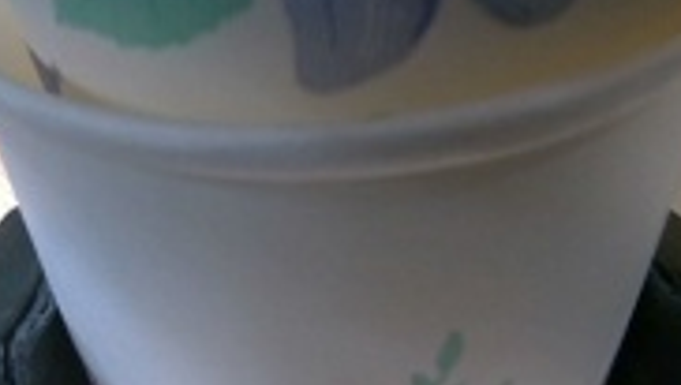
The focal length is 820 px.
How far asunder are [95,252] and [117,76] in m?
0.014

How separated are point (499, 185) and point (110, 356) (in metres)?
0.037

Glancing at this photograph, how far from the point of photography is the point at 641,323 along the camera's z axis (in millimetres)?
86

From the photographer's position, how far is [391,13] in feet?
0.146

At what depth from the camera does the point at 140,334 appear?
0.201 ft

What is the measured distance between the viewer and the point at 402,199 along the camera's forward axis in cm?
4.9

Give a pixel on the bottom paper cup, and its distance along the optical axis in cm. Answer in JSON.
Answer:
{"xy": [316, 353], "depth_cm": 5.7}

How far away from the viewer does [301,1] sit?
1.71 inches

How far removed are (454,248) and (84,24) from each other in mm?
27

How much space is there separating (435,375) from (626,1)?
0.029 meters

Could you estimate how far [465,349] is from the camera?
5.9cm

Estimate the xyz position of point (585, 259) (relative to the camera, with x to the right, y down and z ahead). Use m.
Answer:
(0.017, 0.005, 0.060)

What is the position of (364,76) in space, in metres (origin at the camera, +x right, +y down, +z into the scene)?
(0.001, -0.007, 0.046)

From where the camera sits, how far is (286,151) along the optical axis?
0.046 meters

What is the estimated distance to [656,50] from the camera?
0.051m
